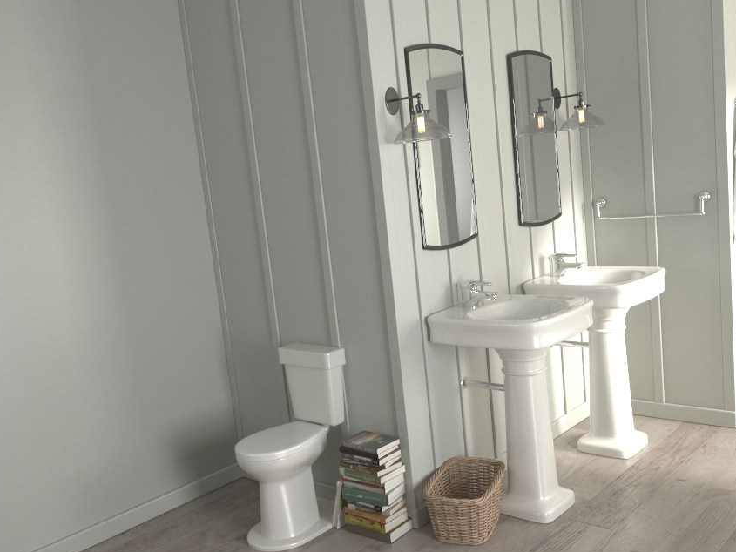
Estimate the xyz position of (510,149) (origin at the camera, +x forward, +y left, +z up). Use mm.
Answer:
(3853, -701, 622)

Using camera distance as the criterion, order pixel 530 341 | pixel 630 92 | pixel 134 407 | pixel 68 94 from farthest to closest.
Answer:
pixel 630 92, pixel 134 407, pixel 68 94, pixel 530 341

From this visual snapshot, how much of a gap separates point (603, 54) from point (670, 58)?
358 millimetres

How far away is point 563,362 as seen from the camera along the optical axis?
4276 millimetres

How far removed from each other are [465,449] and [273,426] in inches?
37.9

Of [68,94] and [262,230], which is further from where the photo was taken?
[262,230]

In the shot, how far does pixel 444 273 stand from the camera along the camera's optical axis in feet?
11.3

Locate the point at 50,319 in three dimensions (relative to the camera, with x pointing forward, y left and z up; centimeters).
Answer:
(327, 138, -19)

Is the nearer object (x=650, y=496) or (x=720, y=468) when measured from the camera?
(x=650, y=496)

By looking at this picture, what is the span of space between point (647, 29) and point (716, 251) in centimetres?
120

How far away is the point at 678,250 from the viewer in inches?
164

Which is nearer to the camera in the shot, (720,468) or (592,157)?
(720,468)

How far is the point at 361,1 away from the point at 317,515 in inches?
86.3

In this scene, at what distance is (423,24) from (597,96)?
143cm

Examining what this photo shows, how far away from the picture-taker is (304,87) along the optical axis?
10.8ft

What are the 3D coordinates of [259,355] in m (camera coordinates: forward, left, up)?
(3.82, 0.54, -0.40)

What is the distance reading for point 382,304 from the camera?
10.6 ft

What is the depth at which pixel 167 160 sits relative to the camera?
146 inches

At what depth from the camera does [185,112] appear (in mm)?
3795

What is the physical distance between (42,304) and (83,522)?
101 cm

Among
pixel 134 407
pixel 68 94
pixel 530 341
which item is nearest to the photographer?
pixel 530 341

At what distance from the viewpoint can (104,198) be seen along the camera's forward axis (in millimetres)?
3463

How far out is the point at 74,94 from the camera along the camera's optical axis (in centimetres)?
335
